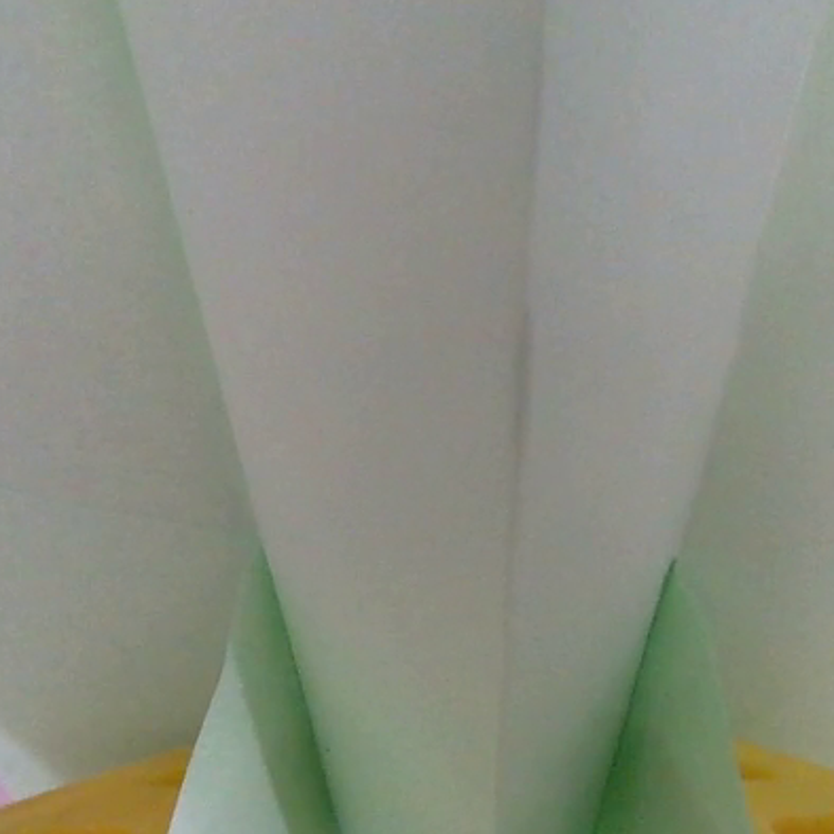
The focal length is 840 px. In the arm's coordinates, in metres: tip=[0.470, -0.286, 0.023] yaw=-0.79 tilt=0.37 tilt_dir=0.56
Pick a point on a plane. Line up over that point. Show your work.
Plane: pixel (401, 377)
Where the gripper would land: (455, 770)
Gap right in the picture ≈ -0.006 m
Gap up in the picture ≈ 0.044 m
Picture right, in the arm's axes = (cos(yaw), sin(yaw)) = (cos(-0.79), sin(-0.79)) = (0.704, -0.710)
Picture up, in the arm's axes = (-sin(yaw), cos(yaw)) = (0.710, 0.704)
Move = gap right * picture right + gap up * picture up = -0.006 * (0.704, -0.710) + 0.044 * (0.710, 0.704) = (0.027, 0.035) m
Target = tip + move = (0.470, -0.286) + (0.027, 0.035) = (0.497, -0.251) m
Length of the move = sqrt(0.027^2 + 0.035^2) = 0.044 m
Lined up before moving (within 0.02 m)? 0.044 >= 0.02, so no
